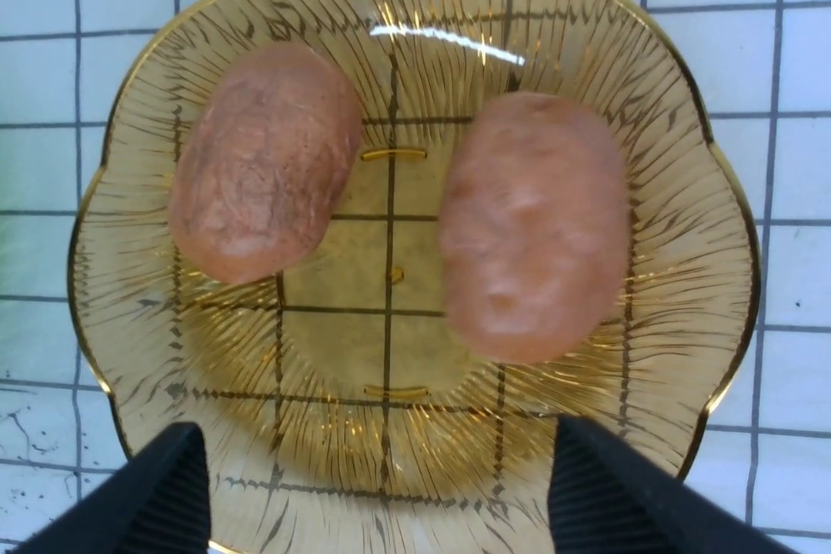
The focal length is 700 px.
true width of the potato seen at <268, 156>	6.0 cm
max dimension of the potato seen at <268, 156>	9.2 cm
